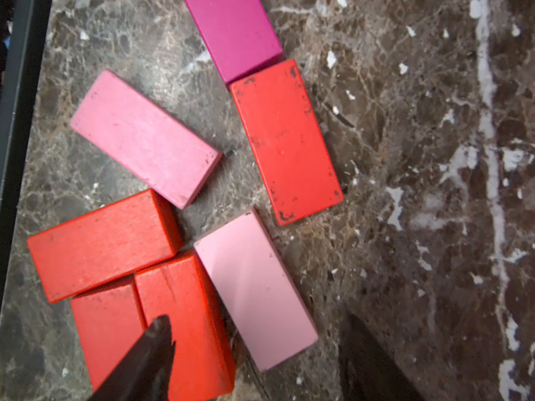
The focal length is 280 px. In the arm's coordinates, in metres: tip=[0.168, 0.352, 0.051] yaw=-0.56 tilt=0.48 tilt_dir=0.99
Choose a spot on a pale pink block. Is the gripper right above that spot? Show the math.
Pale pink block: at (255, 292)
Where the gripper would land: (254, 294)
Offset right in the image ≈ -0.001 m
Offset up in the image ≈ 0.001 m
Image right, in the arm's axes = (cos(yaw), sin(yaw)) = (cos(-0.56), sin(-0.56)) = (0.847, -0.531)
Image up, in the arm's axes = (-sin(yaw), cos(yaw)) = (0.531, 0.847)
Move = offset right · image right + offset up · image up = -0.001 · (0.847, -0.531) + 0.001 · (0.531, 0.847) = (0.000, 0.001) m
Goal = tip + move = (0.168, 0.352) + (0.000, 0.001) = (0.168, 0.353) m
Distance to move = √(0.000² + 0.001²) = 0.001 m
Lined up (within 0.02 m)? 0.001 < 0.02, so yes
